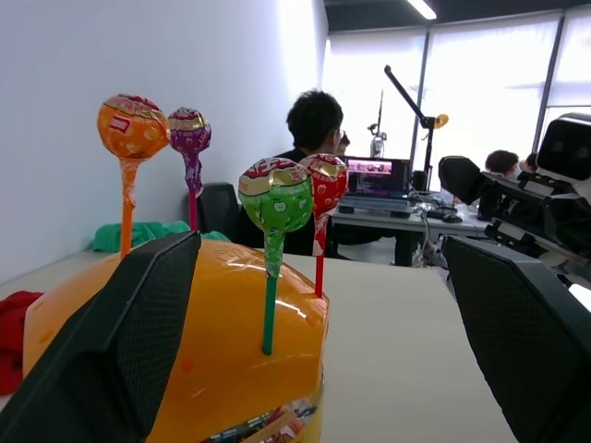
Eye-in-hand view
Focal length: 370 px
Prompt: I need to know which is nearer the camera, pixel (92,231) or the green lollipop. Answer in a sentence.
Response: The green lollipop sits closer.

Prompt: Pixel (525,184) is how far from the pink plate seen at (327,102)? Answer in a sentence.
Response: I can't find the pink plate in this picture.

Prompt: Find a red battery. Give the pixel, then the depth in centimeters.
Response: There isn't a red battery in this view.

Prompt: How far back from the lens is pixel (315,161)? Tell me briefly.
Response: Close to 18.9 centimeters.

Prompt: Please tell me the depth of pixel (321,297) as seen from the camera. Tell me briefly.
Response: About 20.5 centimeters.

